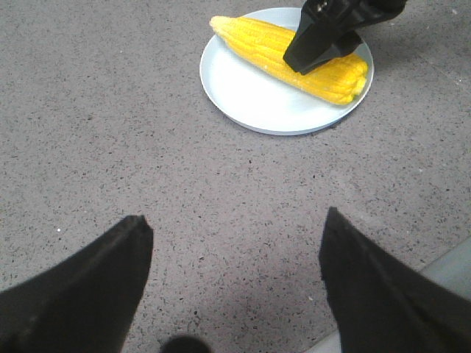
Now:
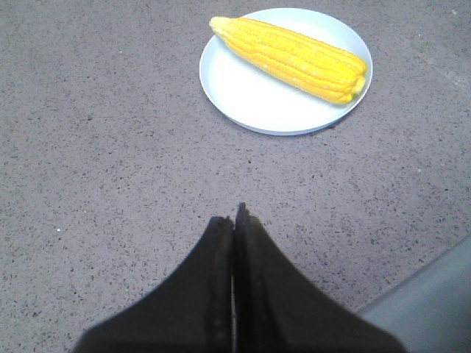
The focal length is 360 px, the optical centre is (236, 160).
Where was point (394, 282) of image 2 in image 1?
hidden
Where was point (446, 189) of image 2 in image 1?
[447, 189]
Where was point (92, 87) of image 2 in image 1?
[92, 86]
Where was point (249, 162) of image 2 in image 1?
[250, 162]
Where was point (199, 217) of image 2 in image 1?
[199, 217]
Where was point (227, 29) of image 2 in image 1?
[227, 29]
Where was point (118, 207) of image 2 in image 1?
[118, 207]
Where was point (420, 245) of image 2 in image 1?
[421, 245]
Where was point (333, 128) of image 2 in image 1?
[334, 128]
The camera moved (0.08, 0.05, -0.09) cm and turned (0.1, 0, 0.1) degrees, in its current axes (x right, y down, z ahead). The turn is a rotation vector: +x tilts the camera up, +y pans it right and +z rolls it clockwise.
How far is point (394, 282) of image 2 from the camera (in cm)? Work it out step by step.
Match in image 1: hidden, so can't triangulate
Depth by eye ≈ 28.6 cm
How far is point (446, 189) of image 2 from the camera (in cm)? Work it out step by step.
Match in image 1: (447, 189)
Lens distortion: small
With the camera's turn undone = (447, 189) rotated by (-0.1, 0, -0.1) degrees = (447, 189)
Shift in x = 447 − 446 = 1 px, too small to triangulate
Depth by eye ≈ 32.4 cm
